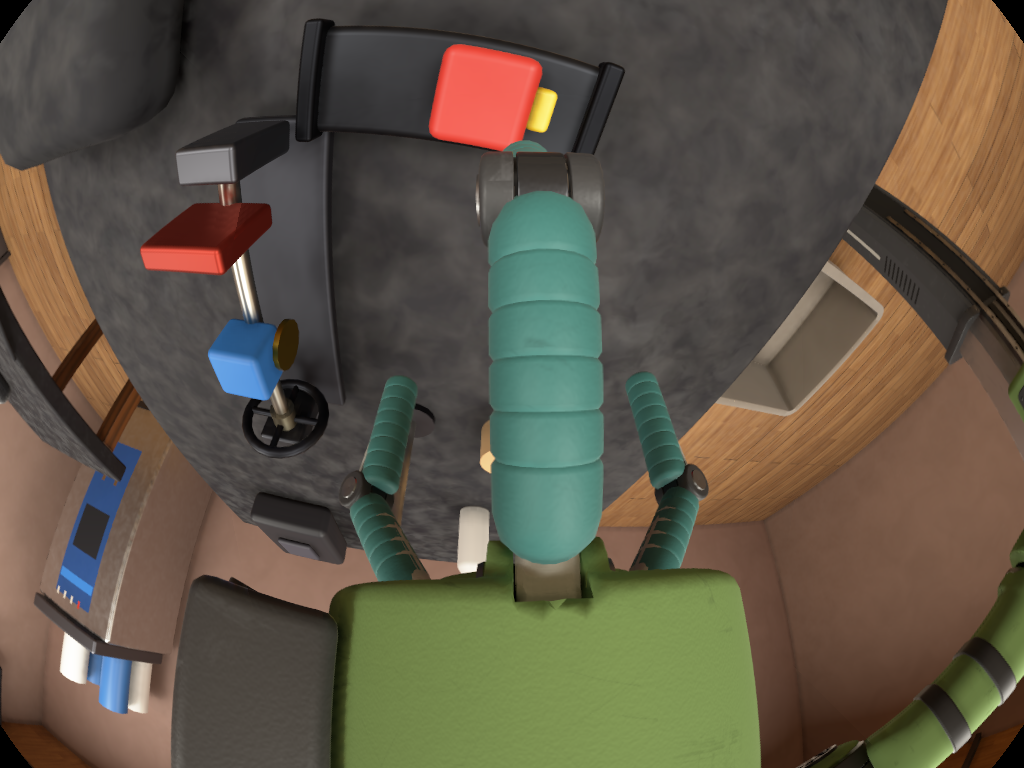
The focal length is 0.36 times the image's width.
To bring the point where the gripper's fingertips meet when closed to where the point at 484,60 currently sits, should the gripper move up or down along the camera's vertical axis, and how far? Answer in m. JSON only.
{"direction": "up", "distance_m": 0.148}

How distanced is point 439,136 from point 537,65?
0.068 metres

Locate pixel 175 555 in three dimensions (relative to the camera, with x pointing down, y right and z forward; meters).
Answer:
(1.187, -2.329, 1.610)

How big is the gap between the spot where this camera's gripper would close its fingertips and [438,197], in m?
0.204

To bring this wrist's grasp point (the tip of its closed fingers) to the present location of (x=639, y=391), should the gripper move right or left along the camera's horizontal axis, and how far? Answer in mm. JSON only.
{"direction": "right", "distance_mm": 46}

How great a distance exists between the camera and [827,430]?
6.694 ft

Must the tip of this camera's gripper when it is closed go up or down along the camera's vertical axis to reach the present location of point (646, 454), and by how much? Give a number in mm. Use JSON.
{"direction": "down", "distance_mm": 46}

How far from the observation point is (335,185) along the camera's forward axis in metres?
0.255

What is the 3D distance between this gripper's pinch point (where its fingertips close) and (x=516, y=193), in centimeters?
8.8

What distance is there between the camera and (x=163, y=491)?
155.9cm

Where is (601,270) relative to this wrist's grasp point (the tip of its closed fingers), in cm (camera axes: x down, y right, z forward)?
(-8.5, 7.9, 19.7)

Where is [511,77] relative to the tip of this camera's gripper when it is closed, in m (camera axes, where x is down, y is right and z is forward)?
(-0.141, -0.004, 0.019)

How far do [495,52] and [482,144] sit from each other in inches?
2.20

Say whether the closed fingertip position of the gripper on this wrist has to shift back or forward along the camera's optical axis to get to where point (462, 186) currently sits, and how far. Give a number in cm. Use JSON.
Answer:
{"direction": "forward", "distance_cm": 13.6}

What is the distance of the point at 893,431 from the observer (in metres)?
2.036

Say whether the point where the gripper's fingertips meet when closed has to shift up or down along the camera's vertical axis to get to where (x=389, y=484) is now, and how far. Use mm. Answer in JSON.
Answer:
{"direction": "down", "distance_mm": 54}

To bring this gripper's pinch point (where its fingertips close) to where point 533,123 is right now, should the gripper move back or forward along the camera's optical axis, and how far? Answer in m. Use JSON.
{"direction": "forward", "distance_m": 0.048}

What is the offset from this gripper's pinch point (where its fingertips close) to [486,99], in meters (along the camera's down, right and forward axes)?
(-0.132, -0.018, 0.028)

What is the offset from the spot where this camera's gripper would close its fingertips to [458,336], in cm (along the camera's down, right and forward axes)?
(-3.0, -6.0, 25.7)

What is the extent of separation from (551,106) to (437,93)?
65 mm
